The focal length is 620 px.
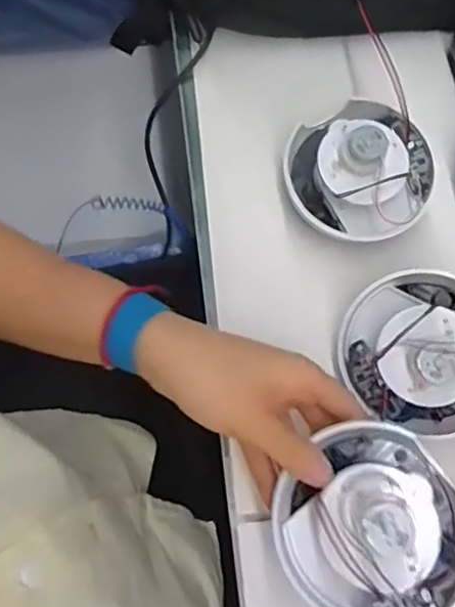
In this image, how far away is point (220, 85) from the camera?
19.37 inches

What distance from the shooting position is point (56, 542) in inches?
12.28

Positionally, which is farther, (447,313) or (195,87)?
(195,87)

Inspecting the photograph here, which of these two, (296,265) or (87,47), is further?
(87,47)

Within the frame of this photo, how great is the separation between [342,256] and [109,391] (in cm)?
23.3

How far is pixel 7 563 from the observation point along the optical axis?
28.6cm

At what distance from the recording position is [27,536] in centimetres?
30.1

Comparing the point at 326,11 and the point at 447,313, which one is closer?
the point at 447,313

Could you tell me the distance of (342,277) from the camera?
1.522 feet

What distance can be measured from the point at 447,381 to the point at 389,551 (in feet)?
0.369

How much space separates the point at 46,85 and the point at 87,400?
0.587 metres

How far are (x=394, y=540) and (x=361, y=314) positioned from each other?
158mm

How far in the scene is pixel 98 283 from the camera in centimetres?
39.9

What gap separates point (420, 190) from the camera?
45.3cm

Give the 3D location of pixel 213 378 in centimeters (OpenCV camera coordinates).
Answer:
(-0.8, 4.1, 35.4)

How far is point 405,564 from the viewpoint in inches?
13.54

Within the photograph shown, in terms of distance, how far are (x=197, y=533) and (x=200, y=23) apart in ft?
1.331

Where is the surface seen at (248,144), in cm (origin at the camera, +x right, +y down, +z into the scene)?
(1.7, -12.7, 48.8)

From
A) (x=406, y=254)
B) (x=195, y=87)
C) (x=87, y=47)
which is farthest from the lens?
(x=87, y=47)

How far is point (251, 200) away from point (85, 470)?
0.765 feet

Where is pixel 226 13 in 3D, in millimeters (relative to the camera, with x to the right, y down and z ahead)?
(0, -231, 474)

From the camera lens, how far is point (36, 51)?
2.897 ft

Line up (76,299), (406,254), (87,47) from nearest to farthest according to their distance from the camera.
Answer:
1. (76,299)
2. (406,254)
3. (87,47)
